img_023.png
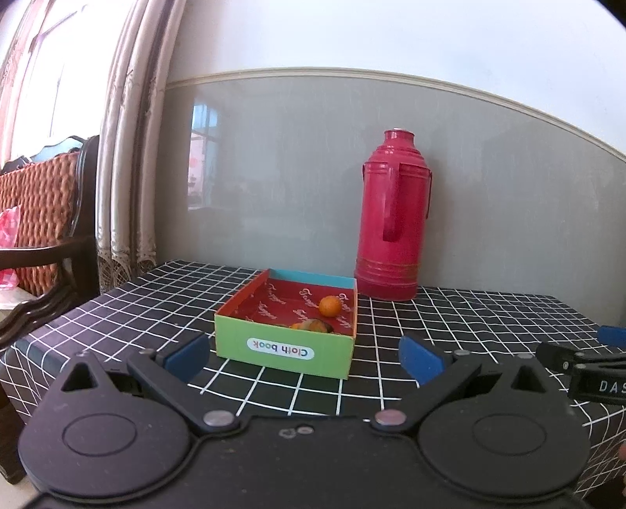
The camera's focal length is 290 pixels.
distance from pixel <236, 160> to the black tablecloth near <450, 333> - 65 cm
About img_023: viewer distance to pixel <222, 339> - 33 cm
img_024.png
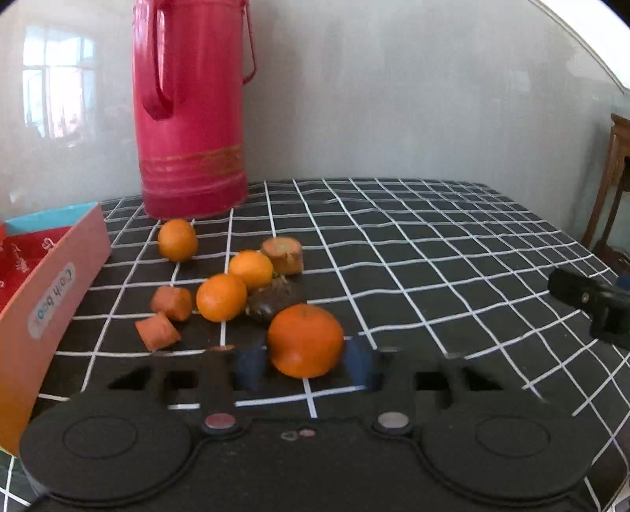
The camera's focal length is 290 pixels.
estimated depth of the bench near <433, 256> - 27 cm
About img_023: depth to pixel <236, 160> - 73 cm
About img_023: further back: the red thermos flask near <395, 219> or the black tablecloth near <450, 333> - the red thermos flask
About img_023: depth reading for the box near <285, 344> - 31 cm
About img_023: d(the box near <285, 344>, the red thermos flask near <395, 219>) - 34 cm
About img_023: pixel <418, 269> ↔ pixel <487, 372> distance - 56 cm
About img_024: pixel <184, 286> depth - 22 cm
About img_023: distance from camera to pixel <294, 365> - 32 cm
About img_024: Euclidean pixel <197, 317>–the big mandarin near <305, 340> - 9 cm
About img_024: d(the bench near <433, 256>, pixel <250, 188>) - 28 cm
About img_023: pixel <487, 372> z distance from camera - 8 cm
